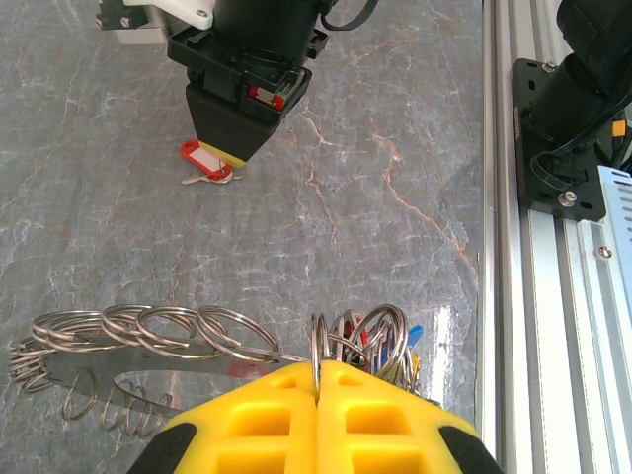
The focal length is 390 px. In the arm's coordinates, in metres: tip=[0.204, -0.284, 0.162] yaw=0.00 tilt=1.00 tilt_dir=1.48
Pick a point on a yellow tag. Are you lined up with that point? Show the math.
Yellow tag: pixel (617, 133)
Going straight down, the gripper lands at: (285, 434)
Gap right in the picture ~ 0.314 m
Gap up in the picture ~ 0.263 m
Picture right, in the arm's axes = (cos(yaw), sin(yaw)) = (cos(0.00), sin(0.00)) = (1.000, 0.000)
Picture up, in the arm's axes = (-sin(yaw), cos(yaw)) = (0.000, 1.000)
Move = gap right * picture right + gap up * picture up = 0.314 * (1.000, 0.000) + 0.263 * (0.000, 1.000) = (0.314, 0.263) m
Target = tip + move = (0.204, -0.284) + (0.314, 0.263) = (0.518, -0.021) m
Distance to move = sqrt(0.314**2 + 0.263**2) = 0.410 m
Lined up (within 0.02 m)? 0.410 >= 0.02, so no
